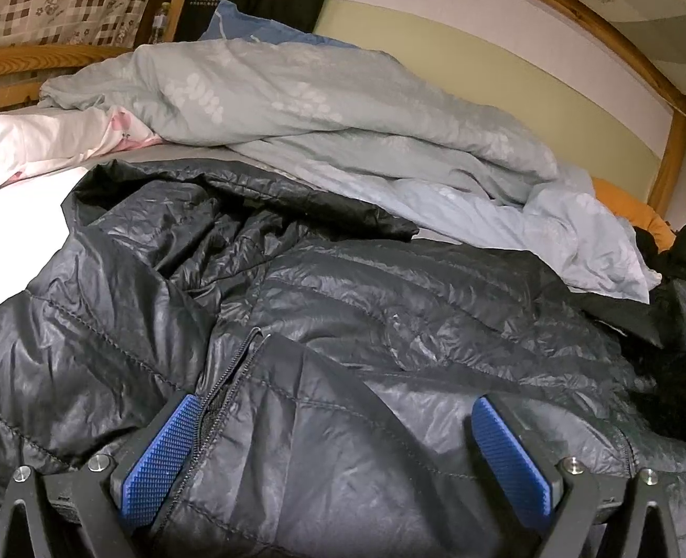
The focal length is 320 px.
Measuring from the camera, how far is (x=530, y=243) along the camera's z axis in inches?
18.78

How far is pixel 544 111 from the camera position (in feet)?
2.760

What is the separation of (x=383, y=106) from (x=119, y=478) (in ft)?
2.105

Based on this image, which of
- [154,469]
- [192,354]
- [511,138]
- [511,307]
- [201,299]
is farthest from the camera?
[511,138]

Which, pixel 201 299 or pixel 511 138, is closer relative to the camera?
pixel 201 299

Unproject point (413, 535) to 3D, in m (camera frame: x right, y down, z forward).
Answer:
(0.023, 0.082, 0.078)

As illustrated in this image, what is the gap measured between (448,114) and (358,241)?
1.695ft

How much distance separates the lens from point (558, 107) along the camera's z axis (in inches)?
32.37

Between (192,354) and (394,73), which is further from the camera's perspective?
(394,73)

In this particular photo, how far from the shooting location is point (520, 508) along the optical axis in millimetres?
63

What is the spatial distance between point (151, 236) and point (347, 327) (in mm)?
126

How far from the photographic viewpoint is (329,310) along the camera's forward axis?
0.178 meters

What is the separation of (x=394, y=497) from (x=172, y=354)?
11.1 cm

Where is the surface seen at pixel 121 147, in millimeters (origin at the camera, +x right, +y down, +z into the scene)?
(-407, -253, 461)

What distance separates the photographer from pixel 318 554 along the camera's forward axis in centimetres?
7.0

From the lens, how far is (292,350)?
0.444 ft

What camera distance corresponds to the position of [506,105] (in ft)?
2.825

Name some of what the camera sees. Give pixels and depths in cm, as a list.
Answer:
- black puffer jacket [363,319]: 18.5 cm
